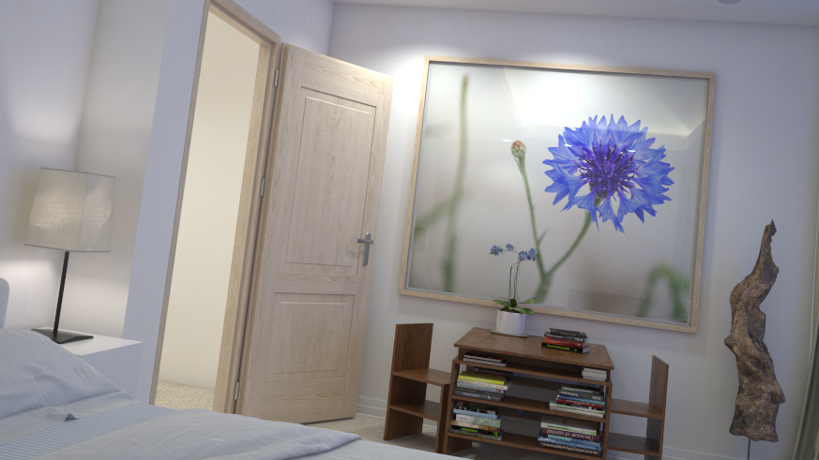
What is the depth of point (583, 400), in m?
3.915
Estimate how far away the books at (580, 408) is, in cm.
392.9
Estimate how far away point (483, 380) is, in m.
4.021
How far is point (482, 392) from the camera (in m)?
4.008
